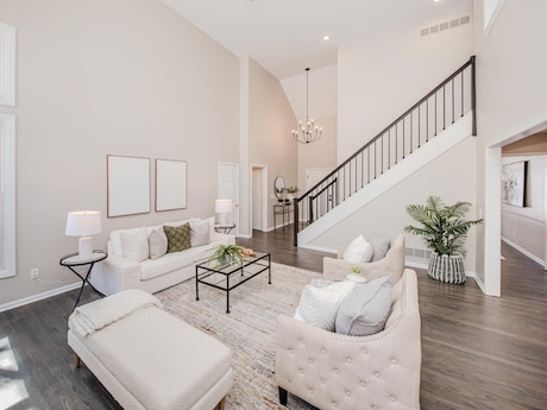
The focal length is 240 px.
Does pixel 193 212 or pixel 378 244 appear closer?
pixel 378 244

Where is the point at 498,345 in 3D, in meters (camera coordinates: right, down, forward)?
(2.02, 1.25, 2.46)

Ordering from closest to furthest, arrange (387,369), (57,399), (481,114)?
(387,369) < (57,399) < (481,114)

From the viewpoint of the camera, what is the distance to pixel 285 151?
8259mm

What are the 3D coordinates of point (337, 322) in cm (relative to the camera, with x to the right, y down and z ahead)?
(38, 71, 159)

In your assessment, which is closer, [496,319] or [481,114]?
[496,319]

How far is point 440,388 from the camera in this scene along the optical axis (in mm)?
1947

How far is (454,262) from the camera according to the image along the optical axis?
378 cm

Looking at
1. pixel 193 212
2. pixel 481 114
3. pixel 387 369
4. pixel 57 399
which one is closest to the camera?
pixel 387 369

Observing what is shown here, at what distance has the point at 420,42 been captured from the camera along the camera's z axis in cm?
516

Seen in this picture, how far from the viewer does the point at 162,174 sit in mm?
4502

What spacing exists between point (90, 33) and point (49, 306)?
3.78 m

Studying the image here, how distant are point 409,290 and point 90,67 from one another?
15.4 ft

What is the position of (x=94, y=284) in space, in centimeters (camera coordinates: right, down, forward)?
(-248, 107, 326)

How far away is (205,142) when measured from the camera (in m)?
5.42

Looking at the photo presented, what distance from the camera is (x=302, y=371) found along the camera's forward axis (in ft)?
5.24

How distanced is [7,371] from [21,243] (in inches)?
62.6

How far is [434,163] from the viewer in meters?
4.21

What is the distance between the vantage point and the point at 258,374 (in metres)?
2.01

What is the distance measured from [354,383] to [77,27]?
5044 mm

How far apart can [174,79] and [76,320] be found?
14.4ft

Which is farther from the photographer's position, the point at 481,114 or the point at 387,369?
the point at 481,114

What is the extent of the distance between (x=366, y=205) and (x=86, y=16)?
5.50 m
